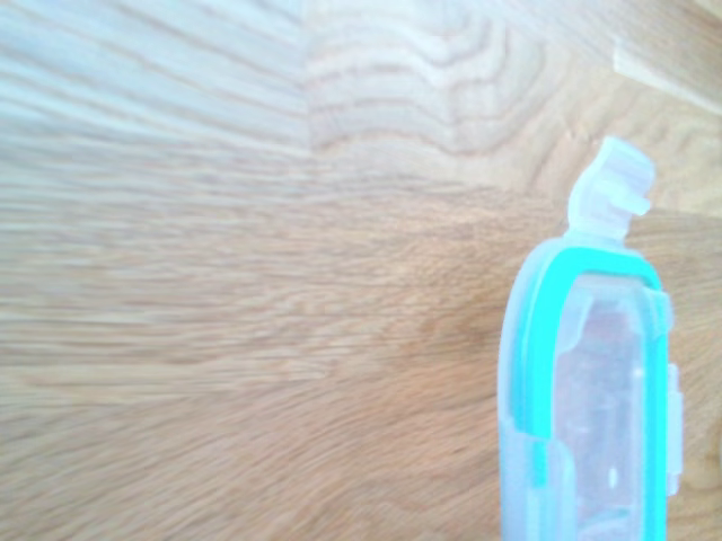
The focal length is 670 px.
**Question:** How far does the camera sit from pixel column 51, row 138?
(A) 2 in
(B) 5 in
(C) 1 in
**Answer:** B

**Question:** So how far away from us is pixel column 165, row 521 in this picture?
(A) 8 in
(B) 5 in
**Answer:** B

**Question:** Can you tell how far pixel column 207, row 33 is from the camera?
(A) 9 in
(B) 3 in
(C) 6 in
**Answer:** C

**Question:** What's the extra depth of pixel column 498, row 441 beyond pixel column 112, row 371?
(A) 6 in
(B) 4 in
(C) 2 in
(D) 3 in
**Answer:** D

**Question:** Does pixel column 366, row 446 appear closer to the camera than pixel column 448, row 98 in this picture?
(A) Yes
(B) No
**Answer:** A

